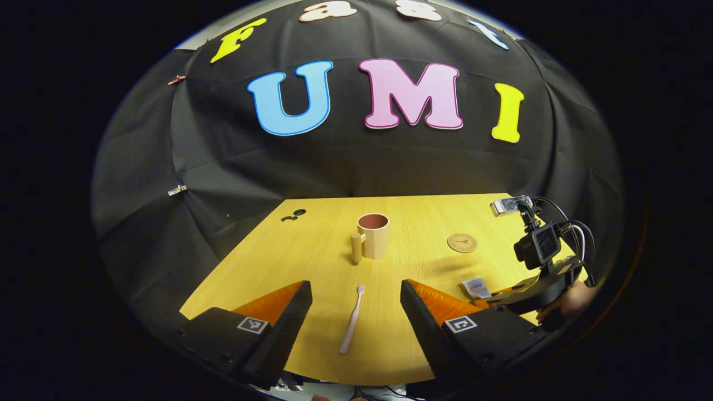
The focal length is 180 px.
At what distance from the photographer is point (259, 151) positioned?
0.608 metres

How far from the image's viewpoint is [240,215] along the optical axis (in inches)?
27.90

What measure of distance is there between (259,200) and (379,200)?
538mm

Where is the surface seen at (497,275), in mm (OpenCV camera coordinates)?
(333, 191, 290)

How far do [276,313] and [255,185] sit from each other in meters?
0.745

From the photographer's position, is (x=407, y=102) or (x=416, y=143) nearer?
(x=407, y=102)

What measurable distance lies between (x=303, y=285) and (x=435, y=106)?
2.111 ft

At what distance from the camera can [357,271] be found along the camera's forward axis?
1.223ft

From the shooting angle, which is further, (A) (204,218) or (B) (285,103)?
(A) (204,218)

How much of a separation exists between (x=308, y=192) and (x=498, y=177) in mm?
845

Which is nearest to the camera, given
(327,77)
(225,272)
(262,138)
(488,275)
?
(488,275)

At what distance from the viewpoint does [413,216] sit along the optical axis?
0.581m

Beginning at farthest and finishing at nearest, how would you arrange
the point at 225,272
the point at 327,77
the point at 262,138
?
the point at 262,138 → the point at 327,77 → the point at 225,272

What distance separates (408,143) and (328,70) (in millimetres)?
407

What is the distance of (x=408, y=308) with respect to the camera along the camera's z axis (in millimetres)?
115

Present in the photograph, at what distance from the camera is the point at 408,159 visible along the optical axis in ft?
1.995

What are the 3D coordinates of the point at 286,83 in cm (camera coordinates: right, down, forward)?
(-24.7, -48.5, 45.1)

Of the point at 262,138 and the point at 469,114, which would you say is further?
the point at 262,138

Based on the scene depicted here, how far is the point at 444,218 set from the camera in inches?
21.84

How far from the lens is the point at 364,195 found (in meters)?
0.715

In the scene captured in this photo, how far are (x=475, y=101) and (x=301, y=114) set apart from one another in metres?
0.628

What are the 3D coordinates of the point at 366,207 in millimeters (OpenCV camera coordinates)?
(37, 11, 659)

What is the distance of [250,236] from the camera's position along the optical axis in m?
0.518
